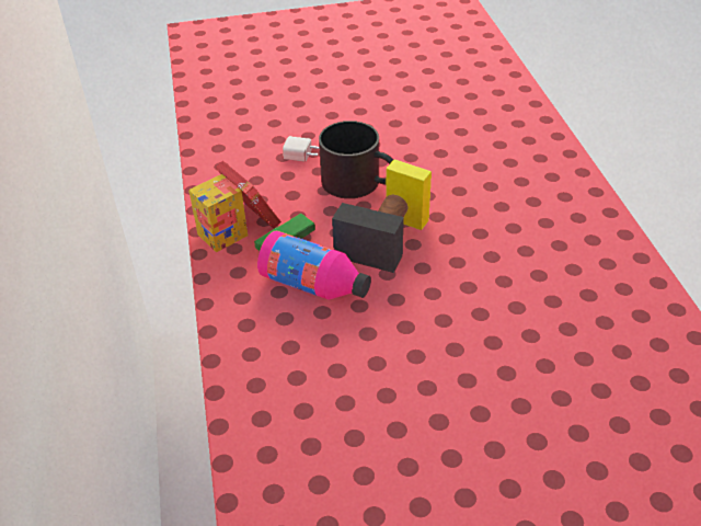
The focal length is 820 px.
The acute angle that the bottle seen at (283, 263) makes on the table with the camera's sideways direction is 27 deg.
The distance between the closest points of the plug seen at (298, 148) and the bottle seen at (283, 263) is 0.215 meters.
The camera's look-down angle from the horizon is 44 deg.
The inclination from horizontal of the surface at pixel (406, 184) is 90 deg.
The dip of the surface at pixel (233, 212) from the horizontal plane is 90 deg.
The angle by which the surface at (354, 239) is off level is 90 deg.
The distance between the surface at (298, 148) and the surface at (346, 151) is 0.076 meters.
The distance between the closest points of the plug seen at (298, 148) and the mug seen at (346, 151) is 0.026 meters.
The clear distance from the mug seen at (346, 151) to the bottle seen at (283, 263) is 0.146 meters.
